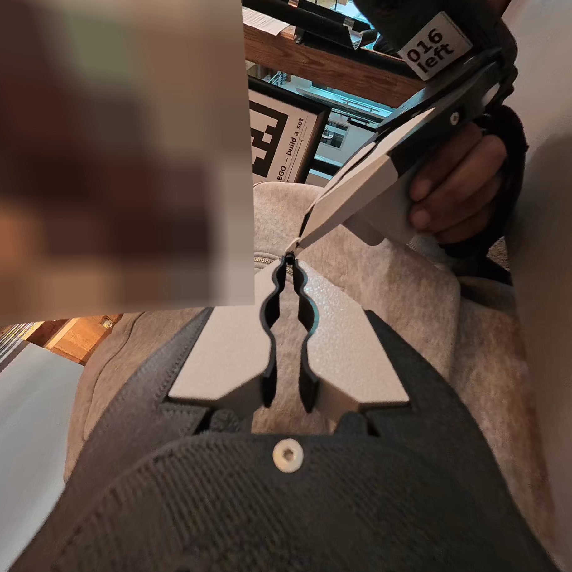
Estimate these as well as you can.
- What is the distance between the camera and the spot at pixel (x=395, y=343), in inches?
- 3.1 in
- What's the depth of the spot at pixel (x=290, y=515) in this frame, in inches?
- 1.7 in
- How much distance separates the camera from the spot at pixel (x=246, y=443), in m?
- 0.052 m
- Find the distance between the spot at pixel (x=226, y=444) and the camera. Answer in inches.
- 2.1 in
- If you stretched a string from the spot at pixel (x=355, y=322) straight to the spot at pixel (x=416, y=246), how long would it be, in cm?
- 17.9 cm
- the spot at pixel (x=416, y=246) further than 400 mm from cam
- No
